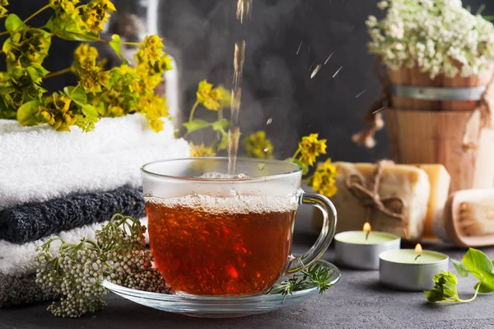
1. Looking at the picture, what's the actual width of the glass tea cup at x=227, y=223, in cm?
approximately 10.1 cm
2. What's the distance from my viewpoint to the glass tea cup at x=227, y=223, in cm?
approximately 54.9 cm
3. Which of the glass saucer at x=218, y=303 and the lit tealight candle at x=411, y=268 is the camera farther from?
the lit tealight candle
4. What's the physical length of the glass saucer at x=218, y=303, in cm?
approximately 11.8 cm
5. Range to the rosemary sprig at x=305, y=281, in cm?
approximately 57.9 cm
